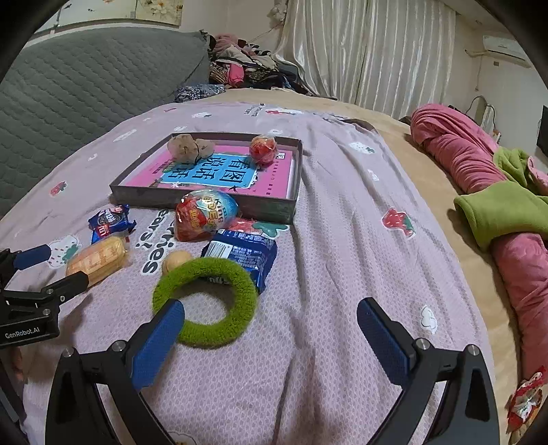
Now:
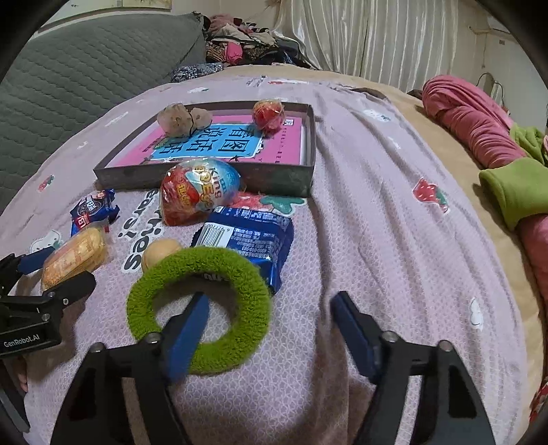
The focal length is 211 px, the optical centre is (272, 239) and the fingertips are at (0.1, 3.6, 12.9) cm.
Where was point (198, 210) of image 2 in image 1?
[204, 230]
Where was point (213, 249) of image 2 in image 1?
[218, 259]
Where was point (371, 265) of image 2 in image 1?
[334, 277]
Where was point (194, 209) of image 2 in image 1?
[201, 229]
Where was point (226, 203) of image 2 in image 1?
[226, 226]
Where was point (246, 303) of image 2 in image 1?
[240, 294]
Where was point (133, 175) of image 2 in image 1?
[146, 195]
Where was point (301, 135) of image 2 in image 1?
[290, 169]
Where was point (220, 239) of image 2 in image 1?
[223, 253]
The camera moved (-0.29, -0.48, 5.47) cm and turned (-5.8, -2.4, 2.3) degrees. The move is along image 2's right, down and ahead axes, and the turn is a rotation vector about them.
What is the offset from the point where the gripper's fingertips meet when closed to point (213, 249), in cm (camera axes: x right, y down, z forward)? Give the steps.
In image 1: (218, 259)
Lens distortion: small
With the camera's turn undone = (218, 259) rotated by (5.8, 2.4, -2.3) degrees = (228, 239)
Shift in x = 228 − 213 = 15 px
Pixels from centre = 228 − 272 = -44 px
Depth = (focal length × move right − pixels from centre × move ahead) ÷ shift = (211 × (-0.29) − (-44) × 5.47) ÷ 15 = (-61.19 − (-240.68)) ÷ 15 = 179.49 ÷ 15 = 12.0 cm
Right of the camera = (x − centre x) × depth ÷ focal length = (213 − 272) × 12.0 ÷ 211 = -3.4 cm
Down from the camera = (y − centre y) × depth ÷ focal length = (249 − 239) × 12.0 ÷ 211 = 0.6 cm
Offset = (right, down, depth) − fingertips = (-3.4, 0.6, 12.0) − (0.1, 3.6, 12.9) = (-3.5, -3.0, -0.9) cm
Would the fingertips close on that exact spot? no
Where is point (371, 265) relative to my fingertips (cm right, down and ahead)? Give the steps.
In image 1: (334, 277)
Lens distortion: too large to triangulate
Depth ≈ 14.5 cm
Right of the camera ≈ 7.4 cm
Down from the camera ≈ 2.0 cm
Offset = (right, down, depth) − fingertips = (7.4, 2.0, 14.5) − (0.1, 3.6, 12.9) = (7.3, -1.6, 1.6) cm
Would the fingertips close on that exact spot? no
